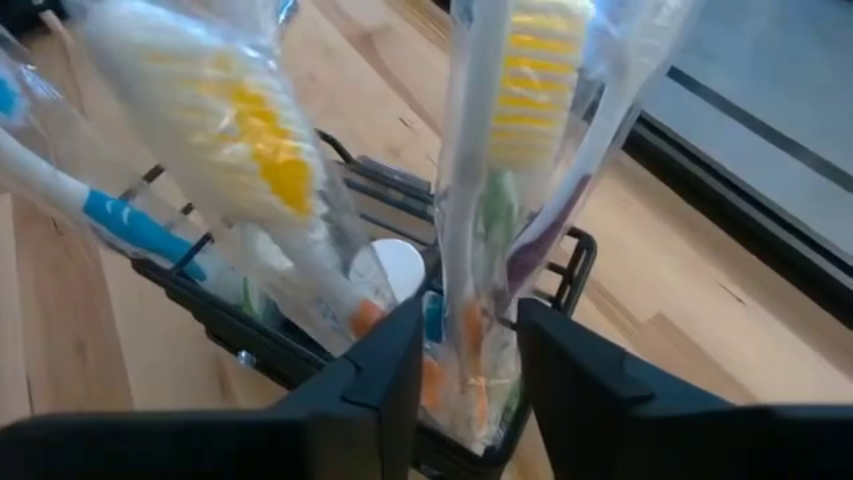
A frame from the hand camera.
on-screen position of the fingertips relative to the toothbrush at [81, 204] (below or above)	Below
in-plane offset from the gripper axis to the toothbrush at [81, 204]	Left by 11.3 cm / up by 2.1 cm
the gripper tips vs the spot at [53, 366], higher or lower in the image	Higher
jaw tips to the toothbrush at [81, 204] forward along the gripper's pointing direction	2.4 cm
